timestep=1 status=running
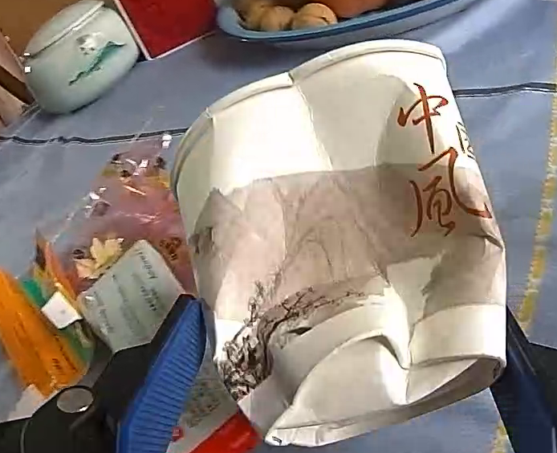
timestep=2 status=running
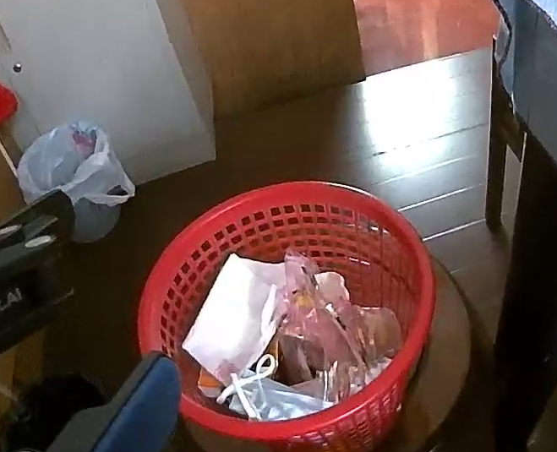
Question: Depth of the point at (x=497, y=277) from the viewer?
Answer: 95.1 centimetres.

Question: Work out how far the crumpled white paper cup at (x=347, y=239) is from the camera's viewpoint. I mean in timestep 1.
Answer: 10.4 centimetres.

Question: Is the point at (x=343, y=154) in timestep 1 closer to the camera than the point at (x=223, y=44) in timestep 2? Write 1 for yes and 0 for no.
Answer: 1

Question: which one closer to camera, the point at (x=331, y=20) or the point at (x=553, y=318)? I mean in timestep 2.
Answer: The point at (x=553, y=318).

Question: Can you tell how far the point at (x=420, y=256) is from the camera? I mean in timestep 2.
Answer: 34.2 centimetres.

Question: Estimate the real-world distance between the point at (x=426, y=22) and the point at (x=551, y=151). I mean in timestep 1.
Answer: 15.6 centimetres.

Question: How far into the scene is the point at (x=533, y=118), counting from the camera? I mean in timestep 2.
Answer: 27.2 centimetres.

